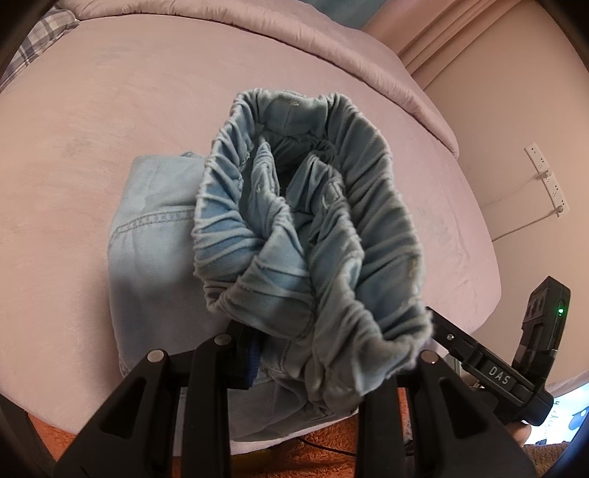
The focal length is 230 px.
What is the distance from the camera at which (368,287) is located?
0.069m

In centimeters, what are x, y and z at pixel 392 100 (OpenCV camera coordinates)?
(29.8, -42.9, 54.3)

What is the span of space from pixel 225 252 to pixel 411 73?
171.5cm

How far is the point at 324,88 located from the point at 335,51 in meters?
0.194

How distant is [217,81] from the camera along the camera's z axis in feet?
0.716

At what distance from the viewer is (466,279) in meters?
0.334

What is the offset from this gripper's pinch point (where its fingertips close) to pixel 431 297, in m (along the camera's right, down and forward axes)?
(0.177, 0.037, 0.114)

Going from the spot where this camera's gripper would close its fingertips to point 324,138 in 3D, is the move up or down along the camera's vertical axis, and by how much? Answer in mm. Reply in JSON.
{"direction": "up", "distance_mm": 83}

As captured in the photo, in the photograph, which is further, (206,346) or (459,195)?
(459,195)

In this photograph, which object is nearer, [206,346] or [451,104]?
[206,346]

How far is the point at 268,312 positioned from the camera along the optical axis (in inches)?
2.95

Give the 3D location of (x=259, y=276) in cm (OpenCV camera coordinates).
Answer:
(-1.1, 1.1, 7.2)

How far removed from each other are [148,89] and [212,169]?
0.206 m

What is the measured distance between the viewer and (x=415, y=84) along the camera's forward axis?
747 millimetres

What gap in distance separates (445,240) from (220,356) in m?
0.403

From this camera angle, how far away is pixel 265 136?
98 millimetres

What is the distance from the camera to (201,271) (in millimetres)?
76

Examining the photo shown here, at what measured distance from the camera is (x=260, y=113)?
0.092 m

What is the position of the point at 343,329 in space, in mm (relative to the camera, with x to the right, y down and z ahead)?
(14, 26, 62)

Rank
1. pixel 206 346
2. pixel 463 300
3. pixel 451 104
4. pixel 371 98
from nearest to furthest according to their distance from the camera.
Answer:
1. pixel 206 346
2. pixel 463 300
3. pixel 371 98
4. pixel 451 104

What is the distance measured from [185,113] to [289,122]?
0.147 m

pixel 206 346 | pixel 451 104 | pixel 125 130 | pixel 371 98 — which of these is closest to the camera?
pixel 206 346

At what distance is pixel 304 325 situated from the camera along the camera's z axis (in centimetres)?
7.5

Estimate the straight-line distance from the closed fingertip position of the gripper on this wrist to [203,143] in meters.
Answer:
0.148

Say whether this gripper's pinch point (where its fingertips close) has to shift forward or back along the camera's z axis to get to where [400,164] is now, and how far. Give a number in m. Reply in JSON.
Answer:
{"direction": "forward", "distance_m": 0.225}

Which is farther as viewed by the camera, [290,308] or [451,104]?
[451,104]

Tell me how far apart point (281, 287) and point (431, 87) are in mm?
1871
